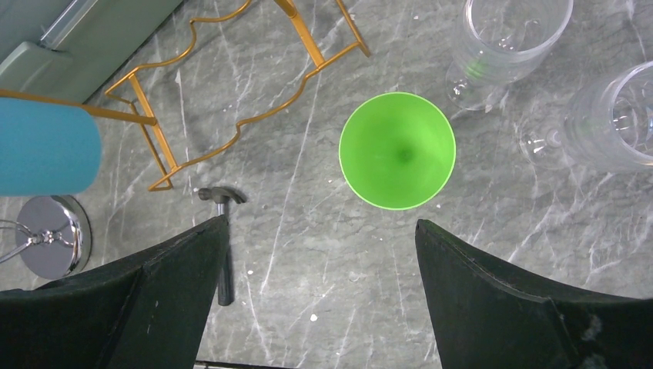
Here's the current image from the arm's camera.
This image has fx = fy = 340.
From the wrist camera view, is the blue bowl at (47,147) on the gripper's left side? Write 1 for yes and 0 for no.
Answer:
1
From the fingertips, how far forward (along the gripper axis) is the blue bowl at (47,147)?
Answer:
Roughly 106 millimeters.
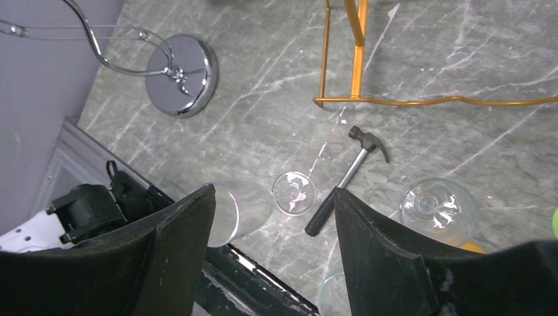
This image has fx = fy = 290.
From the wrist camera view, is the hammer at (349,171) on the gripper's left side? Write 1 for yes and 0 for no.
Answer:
0
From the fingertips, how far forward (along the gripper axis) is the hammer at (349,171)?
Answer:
Roughly 157 millimeters.
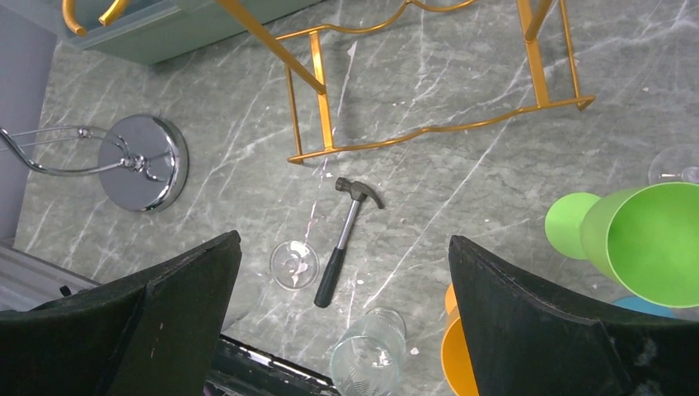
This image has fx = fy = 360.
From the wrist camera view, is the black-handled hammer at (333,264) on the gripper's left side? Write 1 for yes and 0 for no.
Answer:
1
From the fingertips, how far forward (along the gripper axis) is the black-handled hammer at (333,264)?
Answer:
Roughly 144 millimeters.
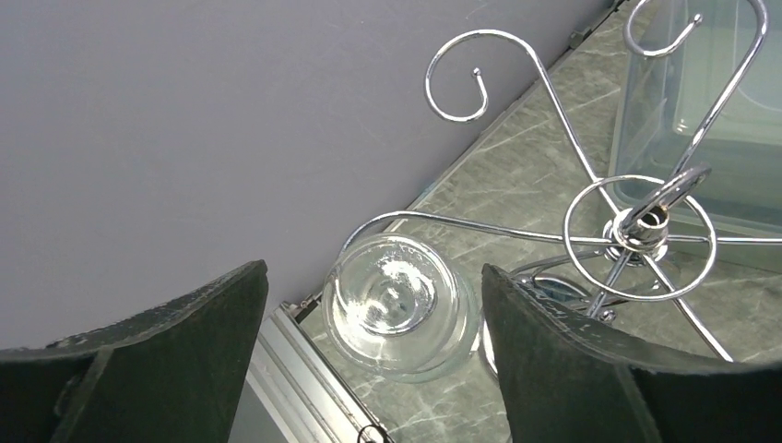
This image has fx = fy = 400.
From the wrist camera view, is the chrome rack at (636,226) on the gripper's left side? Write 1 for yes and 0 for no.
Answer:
0
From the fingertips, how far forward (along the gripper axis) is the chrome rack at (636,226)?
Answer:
Roughly 15 millimeters.
